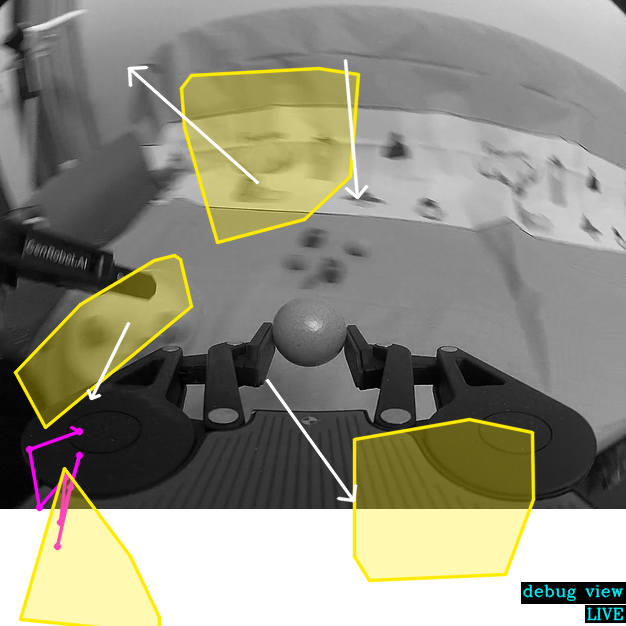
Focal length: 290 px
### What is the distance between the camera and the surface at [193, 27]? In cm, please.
53.7 centimetres

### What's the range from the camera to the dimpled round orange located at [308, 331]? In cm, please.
12.3 centimetres

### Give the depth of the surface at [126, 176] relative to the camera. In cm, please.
52.5 centimetres

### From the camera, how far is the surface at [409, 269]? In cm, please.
42.6 centimetres

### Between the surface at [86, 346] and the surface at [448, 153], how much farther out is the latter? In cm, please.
29.1 centimetres

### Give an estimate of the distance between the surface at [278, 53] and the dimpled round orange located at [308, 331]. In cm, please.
67.3 centimetres

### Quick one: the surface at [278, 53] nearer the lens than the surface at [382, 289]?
no

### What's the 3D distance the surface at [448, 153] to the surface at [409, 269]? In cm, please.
35.7 centimetres

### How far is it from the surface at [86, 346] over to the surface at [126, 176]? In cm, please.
38.4 centimetres

